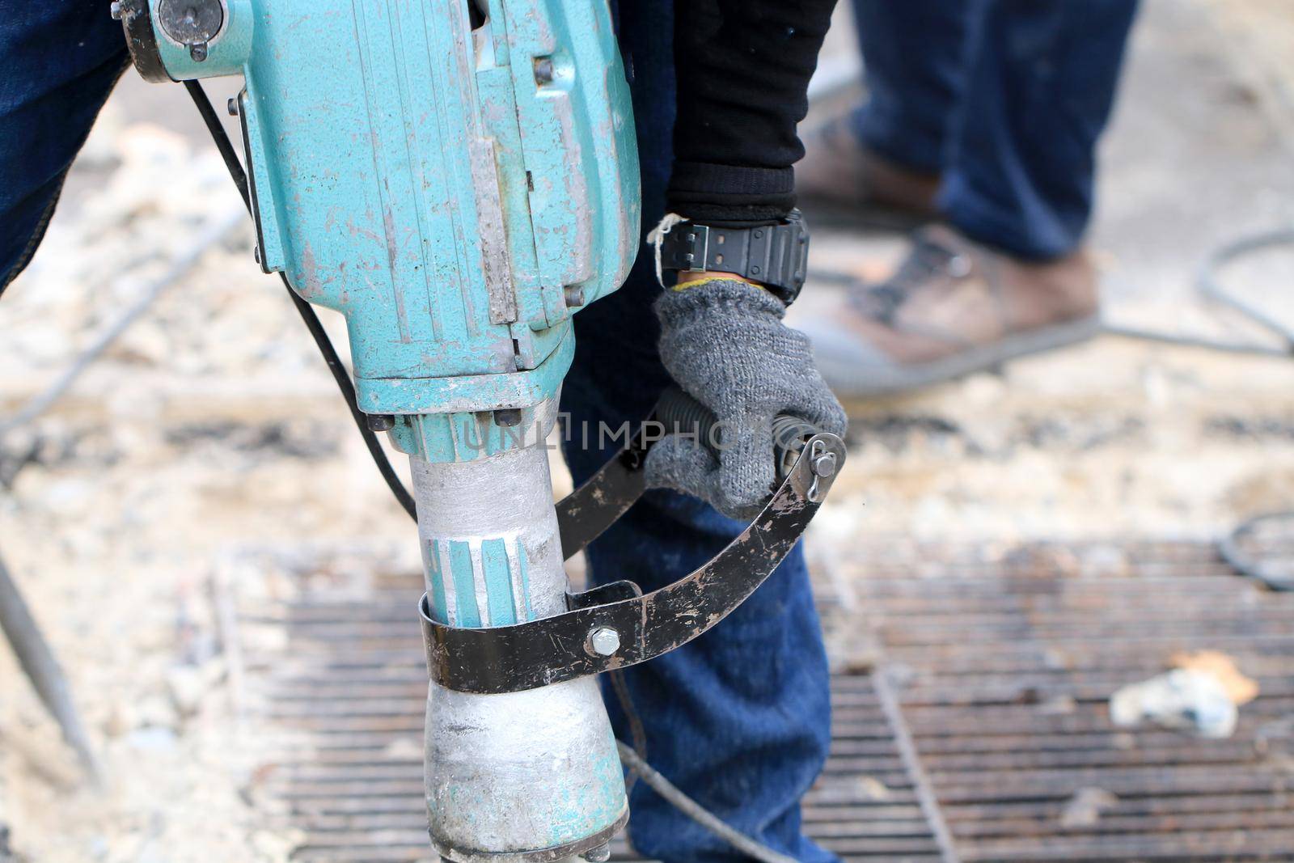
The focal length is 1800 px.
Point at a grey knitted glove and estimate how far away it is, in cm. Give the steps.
Location: (737, 391)
Edges: (734, 280), (734, 518)
Size in the image = 518 - 280 = 238 px
Actual size: about 12.2 cm
Depth = focal length * actual size / size in the image = 1800 * 12.2 / 238 = 92.3 cm
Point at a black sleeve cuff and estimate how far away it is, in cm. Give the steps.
Location: (730, 193)
Edges: (666, 190), (795, 196)
Size in the image = sqrt((795 - 666)^2 + (196 - 190)^2) = 129 px
Actual size: about 6.7 cm
Depth = focal length * actual size / size in the image = 1800 * 6.7 / 129 = 93.5 cm
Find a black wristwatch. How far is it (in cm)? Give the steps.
Location: (743, 252)
Edges: (660, 245), (808, 259)
Size in the image = sqrt((808 - 660)^2 + (259 - 245)^2) = 149 px
Actual size: about 7.8 cm
Depth = focal length * actual size / size in the image = 1800 * 7.8 / 149 = 94.2 cm
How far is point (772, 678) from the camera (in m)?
1.10
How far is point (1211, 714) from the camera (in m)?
1.40
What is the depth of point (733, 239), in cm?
94.3
